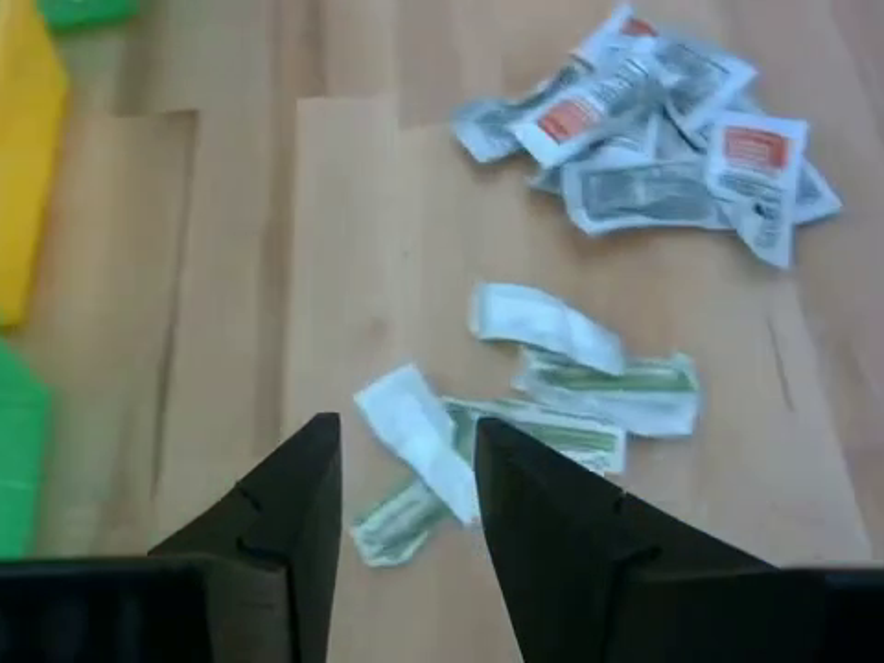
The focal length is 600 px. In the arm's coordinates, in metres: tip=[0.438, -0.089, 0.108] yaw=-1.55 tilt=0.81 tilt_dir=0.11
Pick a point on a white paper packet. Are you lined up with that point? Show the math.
White paper packet: at (404, 413)
Spot straight below the gripper: (418, 522)
Error right in the picture ≈ -0.003 m
Error up in the picture ≈ 0.035 m
Picture right, in the arm's axes = (cos(yaw), sin(yaw)) = (cos(-1.55), sin(-1.55)) = (0.021, -1.000)
Picture up, in the arm's axes = (-sin(yaw), cos(yaw)) = (1.000, 0.021)
Move = error right * picture right + error up * picture up = -0.003 * (0.021, -1.000) + 0.035 * (1.000, 0.021) = (0.035, 0.004) m
Target = tip + move = (0.438, -0.089) + (0.035, 0.004) = (0.473, -0.085) m
Distance to move = sqrt(0.035^2 + 0.004^2) = 0.035 m
Lined up (within 0.02 m)? 0.035 >= 0.02, so no
